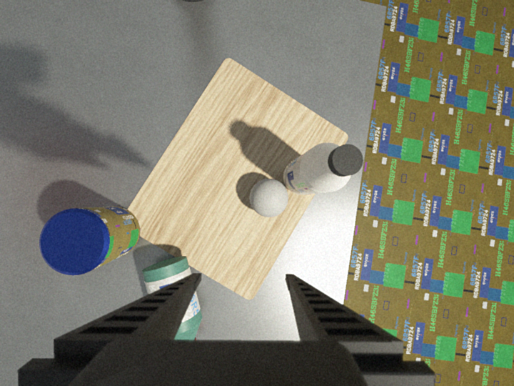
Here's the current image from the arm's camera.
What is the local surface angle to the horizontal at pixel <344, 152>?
0 deg
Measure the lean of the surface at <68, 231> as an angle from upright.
90 deg
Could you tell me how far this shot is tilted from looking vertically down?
5 deg
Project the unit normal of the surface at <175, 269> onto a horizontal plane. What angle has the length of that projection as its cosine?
53 deg
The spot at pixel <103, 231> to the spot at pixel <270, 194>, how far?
206 millimetres
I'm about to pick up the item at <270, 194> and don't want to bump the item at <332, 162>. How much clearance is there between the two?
8 millimetres
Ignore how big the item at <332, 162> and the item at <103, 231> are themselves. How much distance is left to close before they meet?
229 millimetres
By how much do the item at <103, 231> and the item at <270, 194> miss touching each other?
167 millimetres
